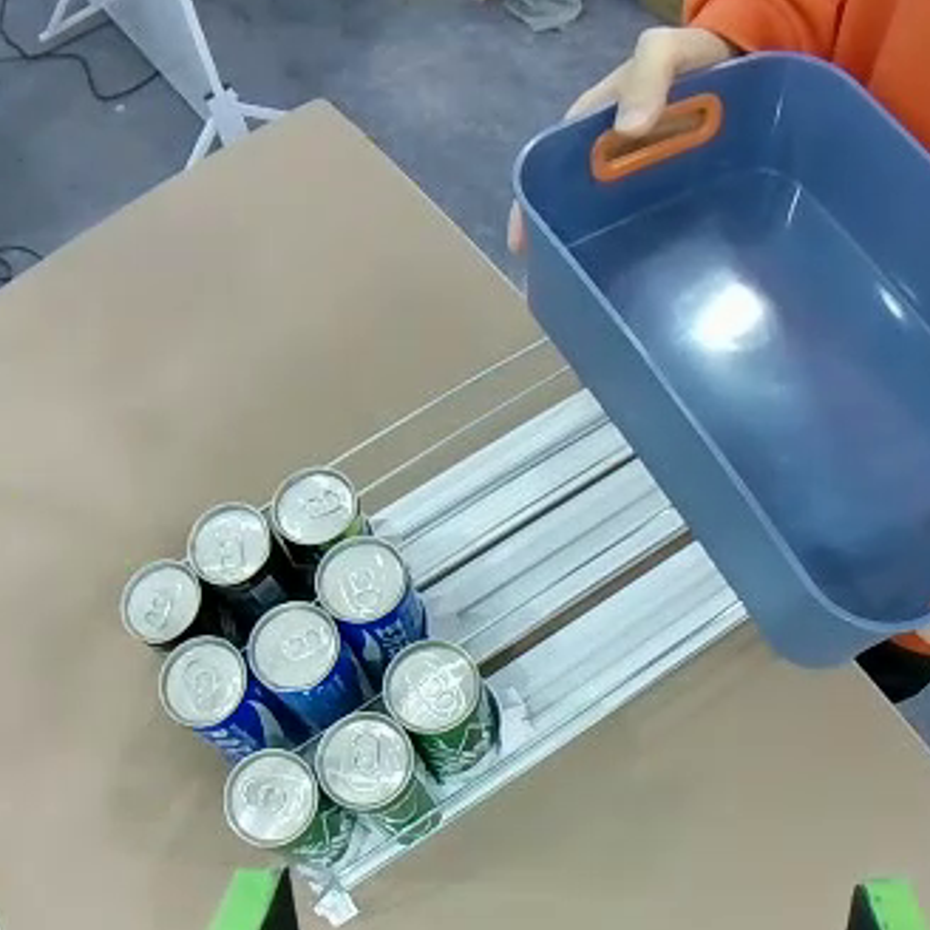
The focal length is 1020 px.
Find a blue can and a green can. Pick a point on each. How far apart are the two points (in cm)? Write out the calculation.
Blue can: at (307, 673), depth ≈ 53.7 cm
Green can: at (370, 775), depth ≈ 51.7 cm
Difference in the image plane ≈ 6.4 cm
Depth difference = 53.7 - 51.7 = 2.0 cm
Distance = sqrt(difference in the image plane^2 + depth difference^2) = sqrt(6.4^2 + 2.0^2) = 6.7 cm
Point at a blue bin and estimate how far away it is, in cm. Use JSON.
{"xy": [843, 370], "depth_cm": 53.1}
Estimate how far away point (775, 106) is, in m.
0.523
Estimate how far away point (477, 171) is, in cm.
196.6
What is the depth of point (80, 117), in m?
2.083
